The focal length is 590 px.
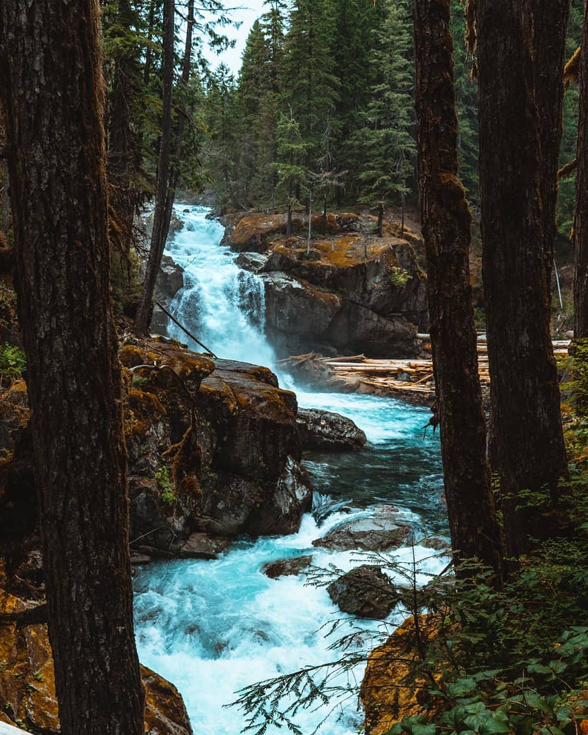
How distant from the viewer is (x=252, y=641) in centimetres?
786

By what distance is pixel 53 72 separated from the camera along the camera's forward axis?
2428 millimetres

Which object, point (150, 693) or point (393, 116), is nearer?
point (150, 693)

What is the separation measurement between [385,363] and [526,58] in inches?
828

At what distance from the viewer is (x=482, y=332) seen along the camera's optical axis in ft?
87.0

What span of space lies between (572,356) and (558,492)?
1.85 metres

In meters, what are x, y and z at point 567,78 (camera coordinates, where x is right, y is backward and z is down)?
(3.47, -7.68, -3.67)

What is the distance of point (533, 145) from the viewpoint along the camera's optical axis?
3.89 meters

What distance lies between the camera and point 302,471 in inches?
467

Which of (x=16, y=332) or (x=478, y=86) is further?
(x=16, y=332)

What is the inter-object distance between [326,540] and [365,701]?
7.12 m

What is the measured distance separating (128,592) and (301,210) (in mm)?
32658

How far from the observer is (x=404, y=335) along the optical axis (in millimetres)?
26726

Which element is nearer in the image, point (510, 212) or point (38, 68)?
point (38, 68)

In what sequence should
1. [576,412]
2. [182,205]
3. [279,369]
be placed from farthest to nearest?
1. [182,205]
2. [279,369]
3. [576,412]

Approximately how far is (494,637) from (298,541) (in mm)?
7850

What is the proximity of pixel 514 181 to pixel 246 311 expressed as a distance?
22.8 metres

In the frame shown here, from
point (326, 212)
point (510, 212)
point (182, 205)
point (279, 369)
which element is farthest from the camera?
point (182, 205)

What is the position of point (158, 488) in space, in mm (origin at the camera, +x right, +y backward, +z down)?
(-2130, -9204, 1893)

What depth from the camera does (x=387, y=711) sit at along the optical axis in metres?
2.92

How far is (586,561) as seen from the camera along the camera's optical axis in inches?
134

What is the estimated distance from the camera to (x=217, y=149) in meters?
40.9

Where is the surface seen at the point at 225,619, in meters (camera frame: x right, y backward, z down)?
(-0.96, -8.22, 3.54)
